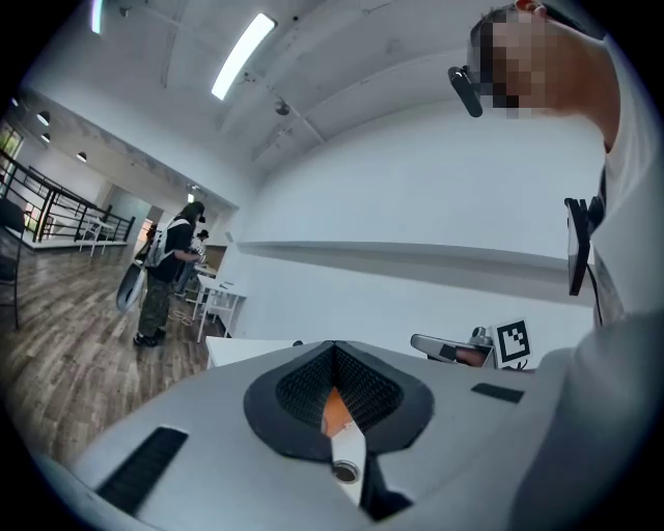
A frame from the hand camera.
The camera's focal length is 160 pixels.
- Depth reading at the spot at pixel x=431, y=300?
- about 75 centimeters
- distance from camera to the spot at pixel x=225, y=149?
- about 213 centimeters
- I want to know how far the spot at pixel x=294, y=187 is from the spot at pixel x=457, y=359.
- about 210 centimeters
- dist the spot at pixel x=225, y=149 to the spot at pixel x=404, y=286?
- about 351 centimeters
